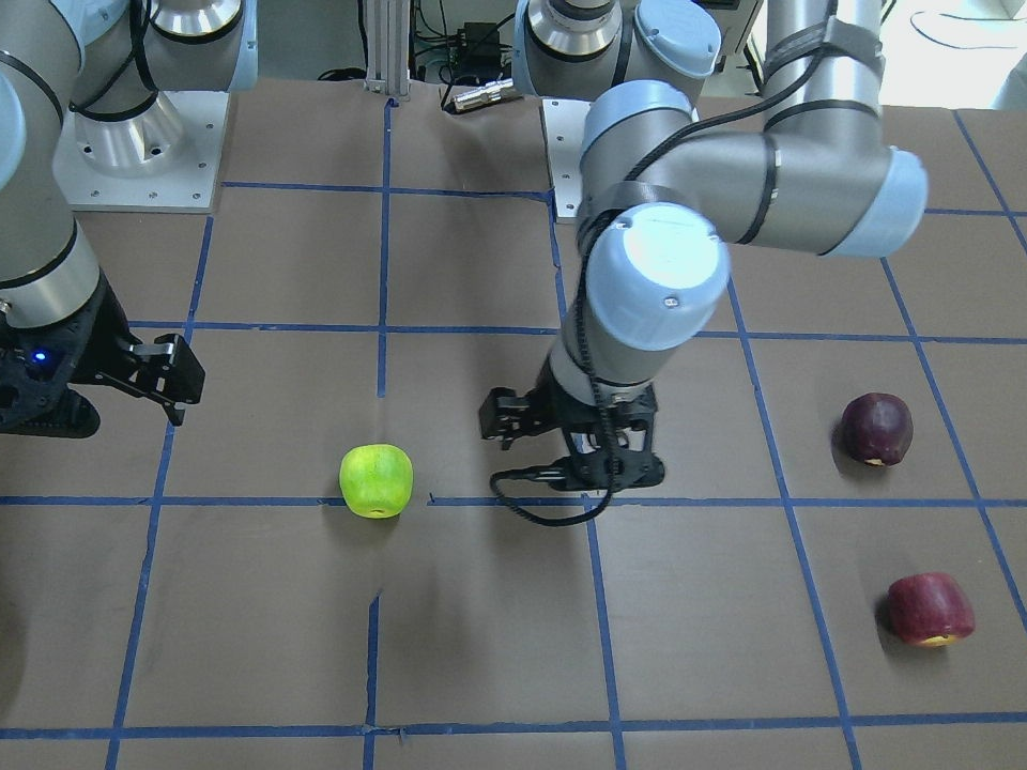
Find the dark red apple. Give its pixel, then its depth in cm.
(879, 431), 85.9 cm
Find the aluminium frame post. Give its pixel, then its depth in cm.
(388, 22), 109.0 cm
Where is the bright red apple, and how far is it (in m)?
(925, 610), 0.755 m
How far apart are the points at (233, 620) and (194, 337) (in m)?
0.367
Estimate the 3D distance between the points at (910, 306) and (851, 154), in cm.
29.3
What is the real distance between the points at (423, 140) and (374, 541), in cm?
64.2
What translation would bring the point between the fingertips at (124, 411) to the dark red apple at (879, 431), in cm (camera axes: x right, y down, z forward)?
77.3, 3.0, 23.2
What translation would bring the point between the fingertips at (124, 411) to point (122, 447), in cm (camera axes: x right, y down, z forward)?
-10.5, 4.9, 24.3
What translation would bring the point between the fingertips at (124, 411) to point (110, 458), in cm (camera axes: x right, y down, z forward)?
-11.6, 6.1, 23.7
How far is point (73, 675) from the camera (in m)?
0.745
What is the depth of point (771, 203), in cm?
48.5
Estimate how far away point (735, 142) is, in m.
0.519
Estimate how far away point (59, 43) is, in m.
0.898
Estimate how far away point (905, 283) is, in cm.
104.9
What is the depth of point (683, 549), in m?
0.841
